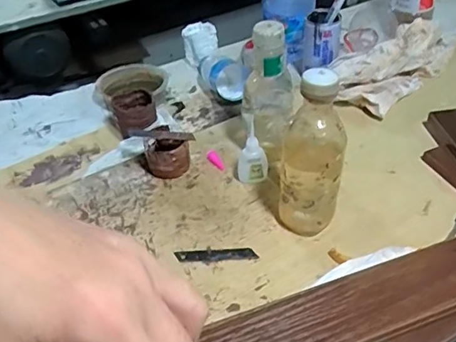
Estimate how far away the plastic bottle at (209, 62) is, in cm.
94.5
